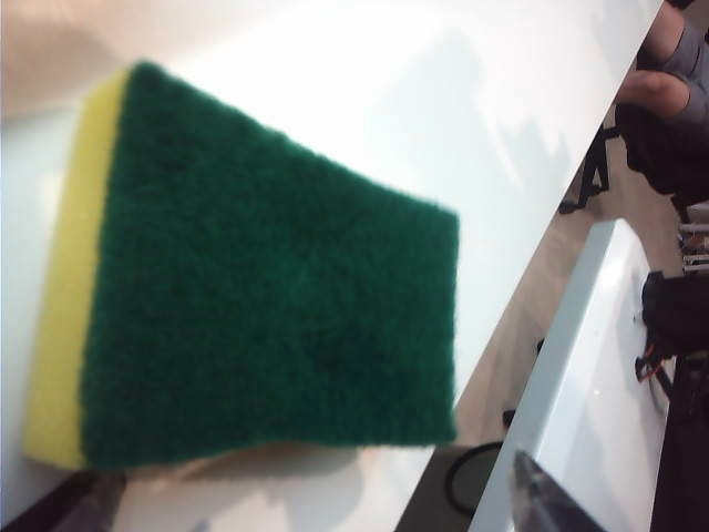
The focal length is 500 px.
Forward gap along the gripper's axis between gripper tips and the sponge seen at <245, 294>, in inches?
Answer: 0.7 inches
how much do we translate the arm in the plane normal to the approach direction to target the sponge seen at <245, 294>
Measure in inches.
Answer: left: 0.6 inches, then up: 1.1 inches
